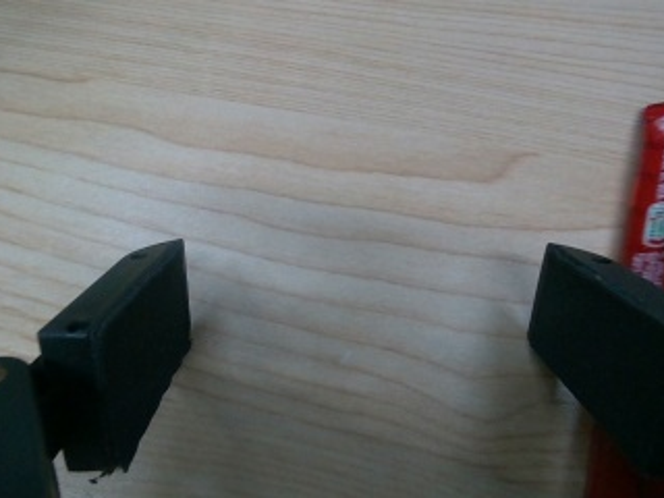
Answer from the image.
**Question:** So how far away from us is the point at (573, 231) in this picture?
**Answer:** Along the camera's viewing axis, the point at (573, 231) is 11.8cm out.

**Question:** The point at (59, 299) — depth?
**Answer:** Relative to the camera, the point at (59, 299) sits at a depth of 10.4cm.

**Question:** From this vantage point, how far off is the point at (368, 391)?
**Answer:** Relative to the camera, the point at (368, 391) sits at a depth of 9.7cm.

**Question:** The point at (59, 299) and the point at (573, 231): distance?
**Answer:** In the real scene, the point at (59, 299) and the point at (573, 231) are separated by 12.9cm, point to point.

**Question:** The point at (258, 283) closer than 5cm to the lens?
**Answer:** no

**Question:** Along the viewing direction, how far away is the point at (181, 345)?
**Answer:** Seen from the camera, the point at (181, 345) lies at a depth of 9.6cm.

